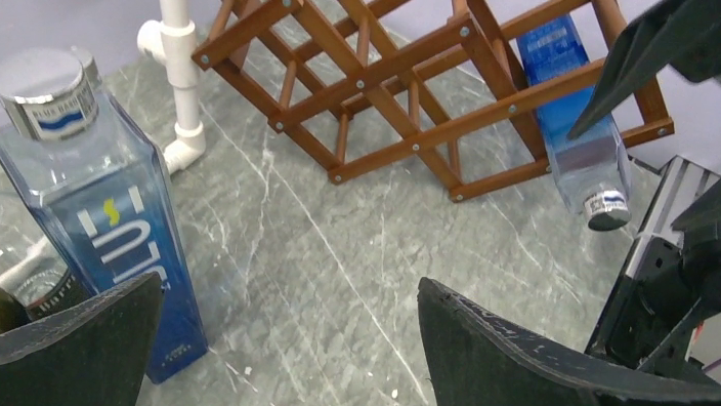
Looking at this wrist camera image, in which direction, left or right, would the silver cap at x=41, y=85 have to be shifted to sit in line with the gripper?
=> Right.
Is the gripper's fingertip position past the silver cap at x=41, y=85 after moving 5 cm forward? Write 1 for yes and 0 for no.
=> 0
